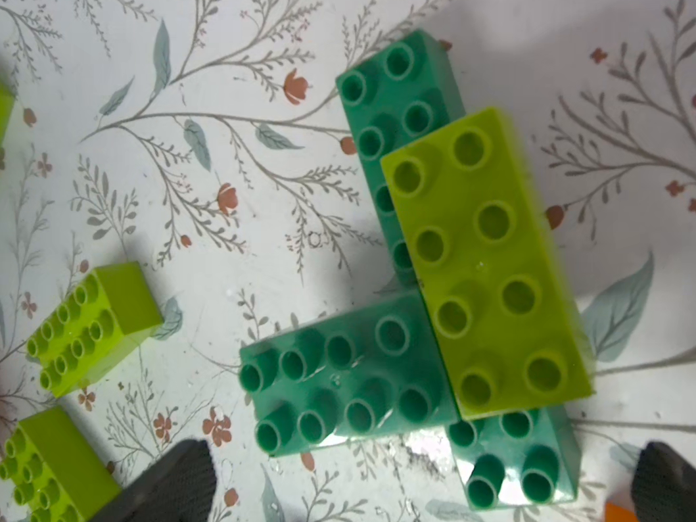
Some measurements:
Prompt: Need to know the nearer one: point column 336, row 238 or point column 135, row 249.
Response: point column 336, row 238

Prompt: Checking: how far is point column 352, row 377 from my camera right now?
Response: approx. 124 millimetres

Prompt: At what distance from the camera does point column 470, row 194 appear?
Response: approx. 97 millimetres

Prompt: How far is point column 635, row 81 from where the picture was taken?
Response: approx. 106 millimetres

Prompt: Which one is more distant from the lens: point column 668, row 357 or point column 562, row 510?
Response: point column 562, row 510

